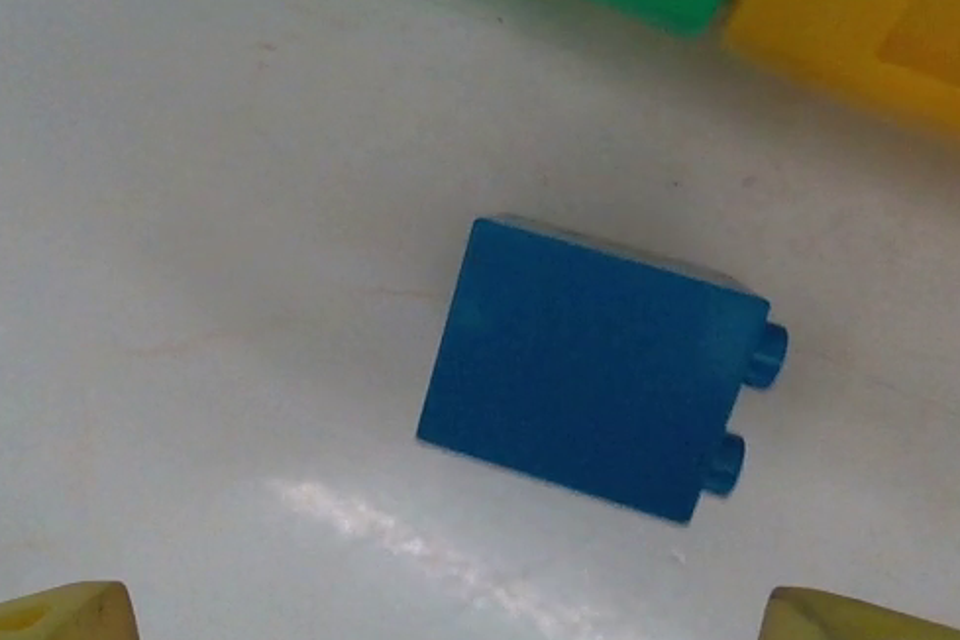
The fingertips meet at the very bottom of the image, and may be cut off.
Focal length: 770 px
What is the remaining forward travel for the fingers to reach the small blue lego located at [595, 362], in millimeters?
20 mm

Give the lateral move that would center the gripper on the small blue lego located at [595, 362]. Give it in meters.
right 0.019 m

